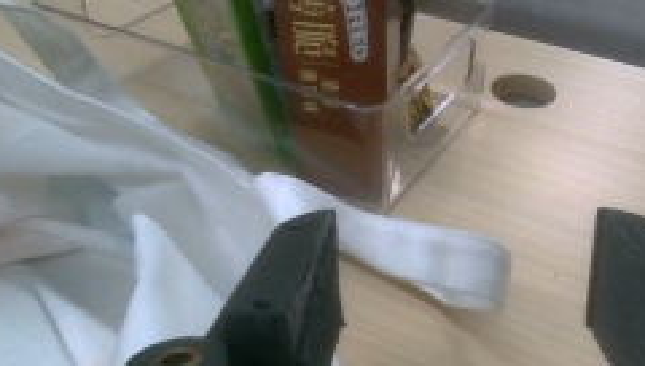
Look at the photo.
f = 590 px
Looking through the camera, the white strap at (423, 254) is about 8.1 inches away.
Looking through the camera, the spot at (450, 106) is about 14.7 inches away.
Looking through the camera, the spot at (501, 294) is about 8.5 inches away.
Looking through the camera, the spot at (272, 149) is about 13.8 inches away.
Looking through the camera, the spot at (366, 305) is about 11.4 inches away.
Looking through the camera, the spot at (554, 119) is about 15.8 inches away.
